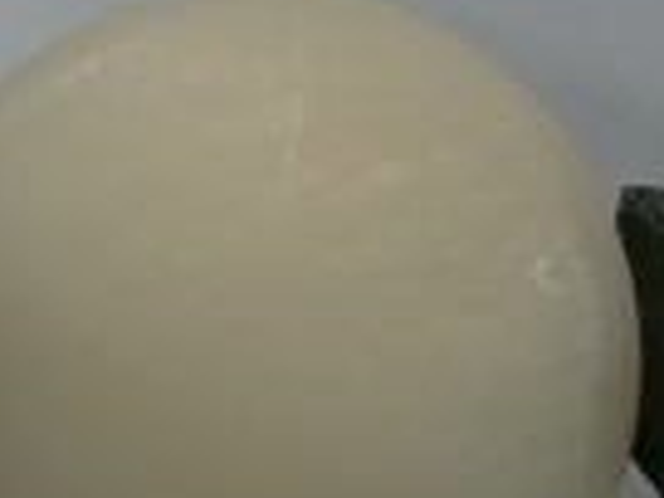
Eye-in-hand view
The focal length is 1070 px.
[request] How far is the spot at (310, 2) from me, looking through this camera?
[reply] About 8.6 cm from the camera.
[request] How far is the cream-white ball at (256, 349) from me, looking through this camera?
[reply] About 7.7 cm from the camera.
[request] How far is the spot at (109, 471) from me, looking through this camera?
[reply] About 7.7 cm from the camera.
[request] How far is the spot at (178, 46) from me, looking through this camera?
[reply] About 8.2 cm from the camera.
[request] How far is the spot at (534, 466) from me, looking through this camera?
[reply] About 8.1 cm from the camera.
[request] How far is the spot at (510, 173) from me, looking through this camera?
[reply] About 8.3 cm from the camera.
